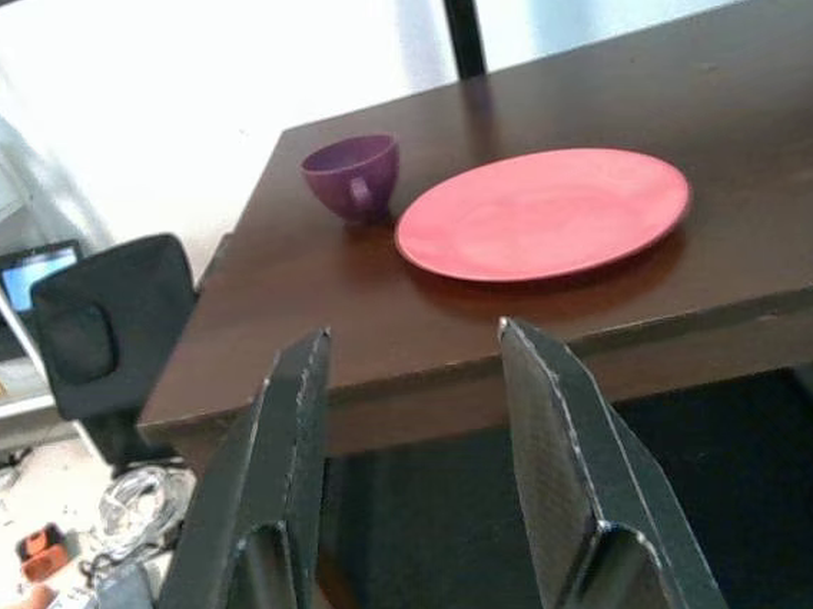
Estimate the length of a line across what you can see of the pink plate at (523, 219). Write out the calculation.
Physical span ≈ 21.8 cm
Edge pixels: (395, 242), (690, 190)
Span in the image = √((690 - 395)² + (242 - 190)²) = 300 px
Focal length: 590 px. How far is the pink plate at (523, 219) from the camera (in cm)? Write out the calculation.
Depth = focal length × physical span / span in the image = 590 × 21.8 / 300 = 42.9 cm
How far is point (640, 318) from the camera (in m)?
0.337
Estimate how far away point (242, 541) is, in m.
0.066
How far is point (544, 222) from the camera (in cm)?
45.3
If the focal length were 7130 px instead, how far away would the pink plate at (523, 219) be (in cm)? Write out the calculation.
Depth = focal length × physical span / span in the image = 7130 × 21.8 / 300 = 518.1 cm
